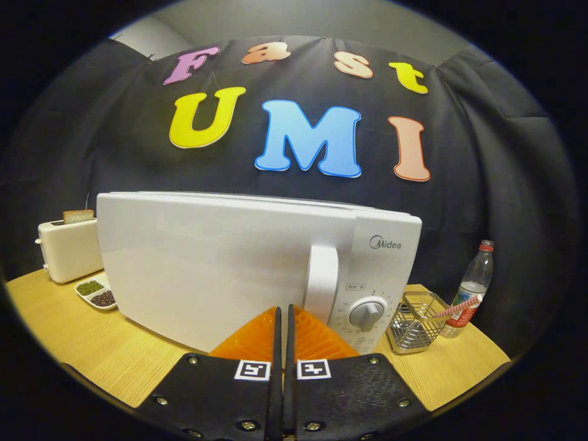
How far back is pixel (425, 267) relative to pixel (238, 312), as seen by the camera?
41.0 cm

Is pixel (410, 232) in excess of 33 cm from the lens? (yes/no)
no

depth of pixel (352, 148)
57.6 cm

